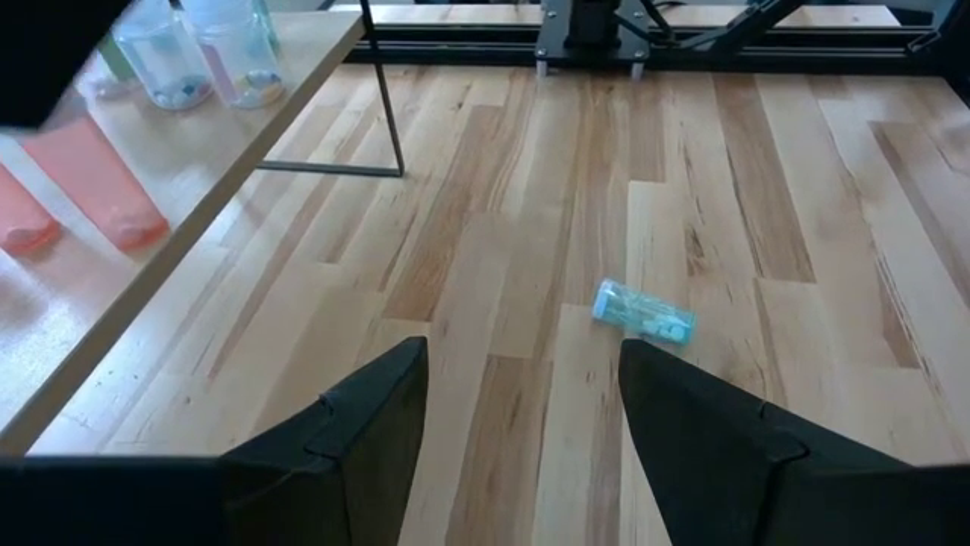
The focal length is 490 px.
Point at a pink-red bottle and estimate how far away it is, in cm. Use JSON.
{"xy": [71, 150], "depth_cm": 17.5}
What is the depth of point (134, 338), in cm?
35.3
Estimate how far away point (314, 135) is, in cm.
51.0
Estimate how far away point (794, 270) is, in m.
0.351
